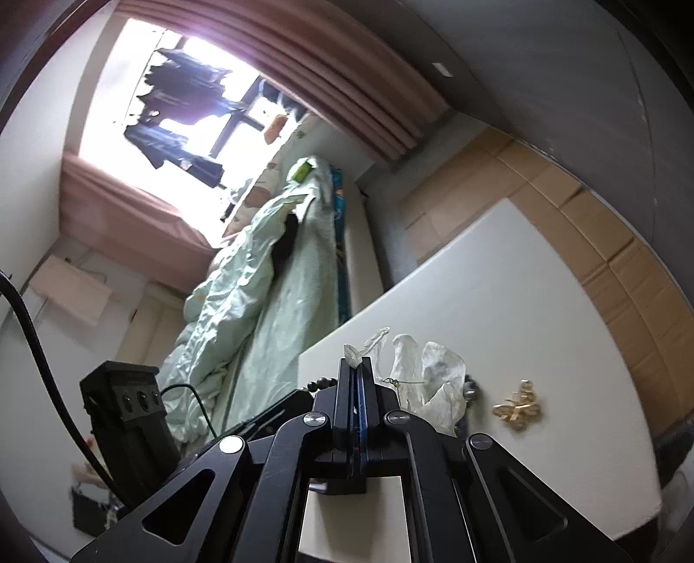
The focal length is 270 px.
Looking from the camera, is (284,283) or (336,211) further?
(336,211)

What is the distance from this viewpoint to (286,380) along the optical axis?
0.499 meters

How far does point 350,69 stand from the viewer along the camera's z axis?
1017 millimetres

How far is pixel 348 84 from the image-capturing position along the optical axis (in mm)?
1071

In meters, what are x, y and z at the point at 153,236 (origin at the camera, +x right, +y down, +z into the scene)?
(-1.583, -0.498, 1.677)

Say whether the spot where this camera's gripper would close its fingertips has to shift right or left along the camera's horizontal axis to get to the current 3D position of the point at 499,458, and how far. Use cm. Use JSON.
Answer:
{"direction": "right", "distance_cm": 3.9}

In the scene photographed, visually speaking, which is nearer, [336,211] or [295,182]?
[336,211]

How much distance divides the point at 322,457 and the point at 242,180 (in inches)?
94.02

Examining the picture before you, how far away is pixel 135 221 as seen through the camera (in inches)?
60.03

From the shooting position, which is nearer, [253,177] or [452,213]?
[452,213]

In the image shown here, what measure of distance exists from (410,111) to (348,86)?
384mm

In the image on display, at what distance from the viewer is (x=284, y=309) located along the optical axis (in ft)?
2.190

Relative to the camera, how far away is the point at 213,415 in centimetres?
82.5

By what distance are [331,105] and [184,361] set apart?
5.181 ft

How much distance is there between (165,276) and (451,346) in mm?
2541

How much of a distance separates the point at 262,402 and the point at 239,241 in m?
1.038

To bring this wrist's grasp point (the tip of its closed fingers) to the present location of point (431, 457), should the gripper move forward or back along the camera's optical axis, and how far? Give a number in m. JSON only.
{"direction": "back", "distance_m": 0.072}

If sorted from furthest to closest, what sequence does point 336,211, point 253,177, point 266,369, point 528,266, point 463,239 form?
point 253,177 > point 336,211 > point 266,369 > point 463,239 > point 528,266

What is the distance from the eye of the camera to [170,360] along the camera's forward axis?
1.286m

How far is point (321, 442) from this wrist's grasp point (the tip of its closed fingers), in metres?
0.057

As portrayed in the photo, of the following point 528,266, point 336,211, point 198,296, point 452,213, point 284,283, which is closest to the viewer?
point 528,266

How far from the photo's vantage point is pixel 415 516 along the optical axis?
0.044 meters

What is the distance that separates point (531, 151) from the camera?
731 mm

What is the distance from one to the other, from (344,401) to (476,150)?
1278 mm

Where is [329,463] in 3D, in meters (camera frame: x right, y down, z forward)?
(-0.006, 0.047, 0.065)

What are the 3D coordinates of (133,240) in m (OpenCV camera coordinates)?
(-1.842, -0.494, 1.673)

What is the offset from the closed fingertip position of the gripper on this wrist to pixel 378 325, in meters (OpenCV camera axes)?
(0.036, 0.000, 0.231)
